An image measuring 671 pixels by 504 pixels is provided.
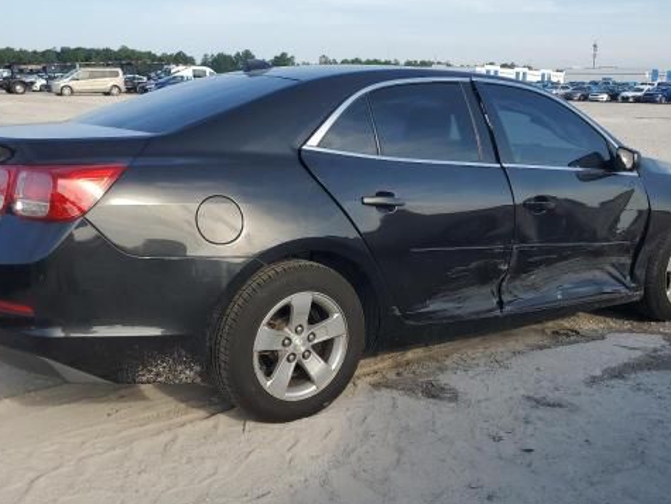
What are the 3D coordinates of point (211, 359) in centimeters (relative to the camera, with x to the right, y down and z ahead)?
(-53, 45, 342)

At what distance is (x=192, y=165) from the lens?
10.8 ft

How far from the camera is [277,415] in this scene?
3556 millimetres

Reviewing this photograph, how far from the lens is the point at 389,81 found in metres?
4.04

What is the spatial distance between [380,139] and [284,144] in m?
0.55

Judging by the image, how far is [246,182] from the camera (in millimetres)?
3368

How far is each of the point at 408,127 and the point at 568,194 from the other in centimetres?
107

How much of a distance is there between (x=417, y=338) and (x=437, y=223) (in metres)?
0.58

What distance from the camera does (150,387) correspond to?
4039 millimetres

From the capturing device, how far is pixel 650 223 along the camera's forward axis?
4904 mm

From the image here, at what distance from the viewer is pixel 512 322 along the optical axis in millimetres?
4316

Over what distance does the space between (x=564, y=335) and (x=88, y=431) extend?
9.34ft

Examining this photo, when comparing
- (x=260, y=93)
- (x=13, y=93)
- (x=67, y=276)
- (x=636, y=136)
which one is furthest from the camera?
(x=13, y=93)

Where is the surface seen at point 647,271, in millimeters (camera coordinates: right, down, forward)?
(1938, 122, 4980)

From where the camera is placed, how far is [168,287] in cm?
323

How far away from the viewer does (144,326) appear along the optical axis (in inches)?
127

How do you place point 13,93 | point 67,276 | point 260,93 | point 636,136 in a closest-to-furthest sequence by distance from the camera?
point 67,276
point 260,93
point 636,136
point 13,93

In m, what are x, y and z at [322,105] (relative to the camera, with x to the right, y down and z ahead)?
(-0.06, -0.69, 3.74)

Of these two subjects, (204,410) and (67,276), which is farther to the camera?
(204,410)

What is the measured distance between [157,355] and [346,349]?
0.87 metres

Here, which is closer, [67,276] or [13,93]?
[67,276]

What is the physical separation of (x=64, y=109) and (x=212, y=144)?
95.6 ft

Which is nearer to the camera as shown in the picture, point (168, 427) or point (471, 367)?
point (168, 427)
